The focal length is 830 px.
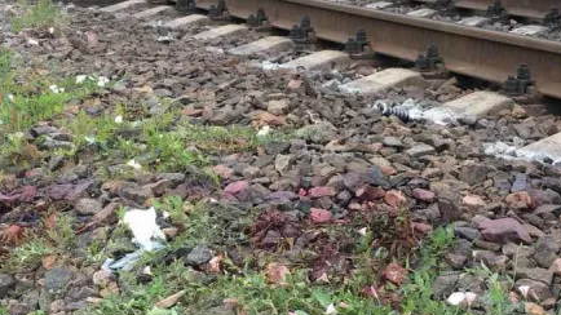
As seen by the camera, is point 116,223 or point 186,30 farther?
point 186,30

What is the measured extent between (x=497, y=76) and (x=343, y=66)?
5.20ft

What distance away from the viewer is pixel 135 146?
16.7 feet

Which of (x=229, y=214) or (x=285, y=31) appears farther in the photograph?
(x=285, y=31)

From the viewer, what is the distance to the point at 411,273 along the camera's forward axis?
336 cm

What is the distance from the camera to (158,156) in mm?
4916

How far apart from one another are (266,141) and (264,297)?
1.88 m

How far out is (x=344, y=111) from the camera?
5795mm

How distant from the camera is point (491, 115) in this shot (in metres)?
5.79

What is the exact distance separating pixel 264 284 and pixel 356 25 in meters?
5.32

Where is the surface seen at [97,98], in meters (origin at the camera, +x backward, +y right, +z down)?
(-6.41, -1.38, -0.45)

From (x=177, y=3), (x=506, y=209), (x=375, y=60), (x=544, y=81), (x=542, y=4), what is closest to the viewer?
(x=506, y=209)

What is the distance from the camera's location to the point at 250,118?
5.62 m

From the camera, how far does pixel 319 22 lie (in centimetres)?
881

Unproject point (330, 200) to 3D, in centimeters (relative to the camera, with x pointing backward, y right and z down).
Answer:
(-405, 24, 21)

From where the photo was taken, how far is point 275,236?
12.3ft

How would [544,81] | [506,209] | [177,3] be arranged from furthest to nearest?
[177,3], [544,81], [506,209]

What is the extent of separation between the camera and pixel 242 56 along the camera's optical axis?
8.20m

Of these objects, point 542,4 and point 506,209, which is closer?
point 506,209

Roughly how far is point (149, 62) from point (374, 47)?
210 centimetres

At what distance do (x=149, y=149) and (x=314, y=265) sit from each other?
1910mm

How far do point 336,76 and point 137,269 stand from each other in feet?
12.6

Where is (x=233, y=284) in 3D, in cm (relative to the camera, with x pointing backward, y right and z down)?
(-338, -19, 52)
